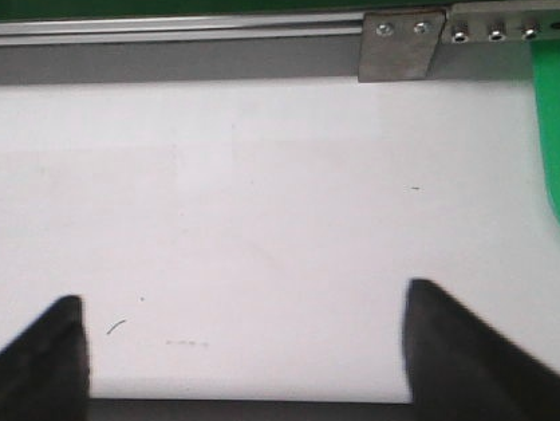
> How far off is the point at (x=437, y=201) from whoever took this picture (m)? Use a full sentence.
The distance between the lens and the point at (x=437, y=201) is 0.317 meters.
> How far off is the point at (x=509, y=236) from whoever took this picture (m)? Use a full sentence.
The distance between the lens and the point at (x=509, y=236) is 0.311 meters.
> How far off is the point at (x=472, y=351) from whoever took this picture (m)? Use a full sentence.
The distance between the lens and the point at (x=472, y=351) is 0.091 meters.
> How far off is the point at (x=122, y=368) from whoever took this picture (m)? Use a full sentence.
The distance between the lens and the point at (x=122, y=368) is 0.310 meters.
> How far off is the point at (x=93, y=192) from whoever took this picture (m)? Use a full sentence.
The distance between the lens and the point at (x=93, y=192) is 0.330 meters.
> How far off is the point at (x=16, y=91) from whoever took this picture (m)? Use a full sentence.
The distance between the lens and the point at (x=16, y=91) is 0.345 meters.
